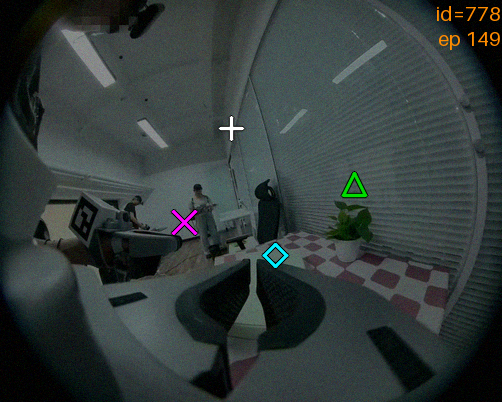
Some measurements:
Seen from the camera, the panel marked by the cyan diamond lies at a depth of 0.44 metres.
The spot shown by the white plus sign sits 2.27 metres from the camera.
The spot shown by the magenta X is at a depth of 3.66 metres.
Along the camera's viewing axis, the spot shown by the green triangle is 0.41 metres out.
